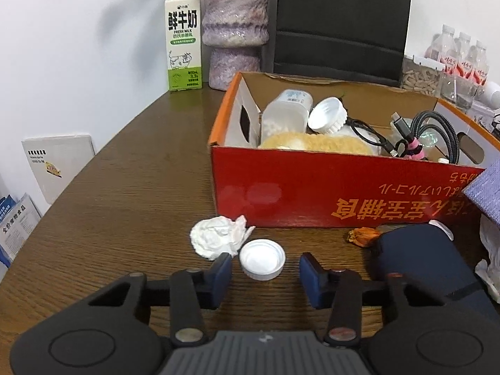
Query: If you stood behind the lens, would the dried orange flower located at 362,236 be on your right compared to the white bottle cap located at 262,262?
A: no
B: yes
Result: B
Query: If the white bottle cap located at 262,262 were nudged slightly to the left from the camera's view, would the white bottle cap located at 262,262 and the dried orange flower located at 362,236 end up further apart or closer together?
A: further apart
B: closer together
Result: A
